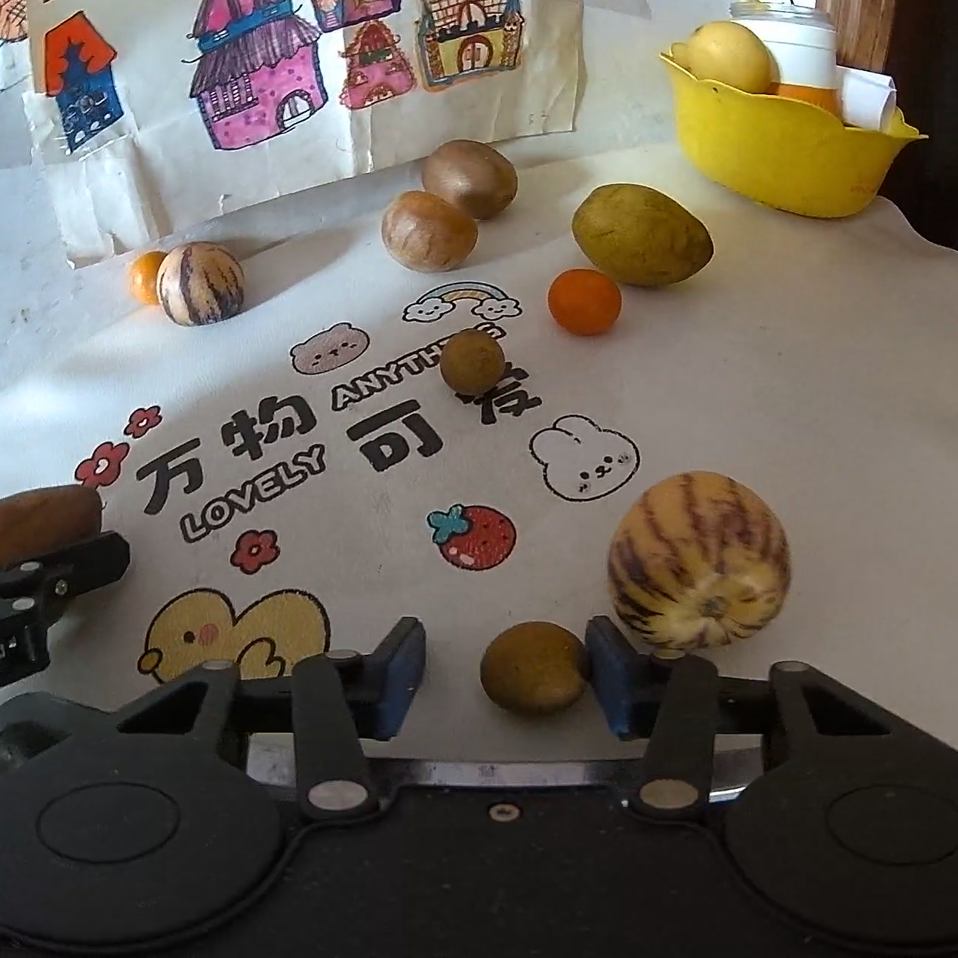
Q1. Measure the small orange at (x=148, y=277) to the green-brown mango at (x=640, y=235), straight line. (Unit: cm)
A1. About 27.6 cm

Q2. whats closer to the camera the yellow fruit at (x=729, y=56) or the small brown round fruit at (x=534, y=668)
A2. The small brown round fruit

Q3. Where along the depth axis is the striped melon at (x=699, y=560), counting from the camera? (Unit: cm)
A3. About 13.7 cm

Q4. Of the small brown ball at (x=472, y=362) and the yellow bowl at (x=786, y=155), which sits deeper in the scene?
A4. The yellow bowl

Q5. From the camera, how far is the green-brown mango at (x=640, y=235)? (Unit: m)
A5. About 0.249 m

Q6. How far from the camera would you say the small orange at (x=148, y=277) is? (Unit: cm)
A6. About 26.6 cm

